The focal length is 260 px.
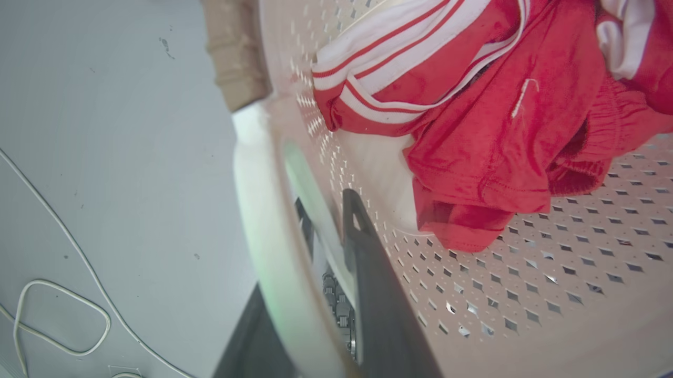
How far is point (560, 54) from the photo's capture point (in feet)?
0.608

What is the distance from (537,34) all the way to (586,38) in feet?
0.107

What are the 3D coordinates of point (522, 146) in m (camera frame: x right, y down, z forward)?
(0.149, -0.028, 0.202)

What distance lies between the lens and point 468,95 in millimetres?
206

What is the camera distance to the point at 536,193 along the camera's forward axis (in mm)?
202

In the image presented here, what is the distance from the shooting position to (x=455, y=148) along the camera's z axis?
8.47 inches

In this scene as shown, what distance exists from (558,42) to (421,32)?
0.339ft

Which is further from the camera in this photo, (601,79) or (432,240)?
(432,240)

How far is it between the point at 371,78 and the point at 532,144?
0.452ft

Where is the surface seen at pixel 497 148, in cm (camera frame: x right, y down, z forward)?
(13.2, -2.7, 20.9)

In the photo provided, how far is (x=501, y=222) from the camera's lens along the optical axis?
8.64 inches

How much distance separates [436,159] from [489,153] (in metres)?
0.042

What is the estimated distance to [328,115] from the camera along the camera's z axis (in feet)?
0.701

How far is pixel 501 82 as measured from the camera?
0.655 feet

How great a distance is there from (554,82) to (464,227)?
0.132 m

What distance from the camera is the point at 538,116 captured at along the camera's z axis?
0.647 feet

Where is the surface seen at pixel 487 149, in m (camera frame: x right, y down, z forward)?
(0.125, -0.026, 0.210)

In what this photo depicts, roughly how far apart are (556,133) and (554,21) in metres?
0.084

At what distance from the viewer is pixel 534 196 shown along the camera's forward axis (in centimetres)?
20.2
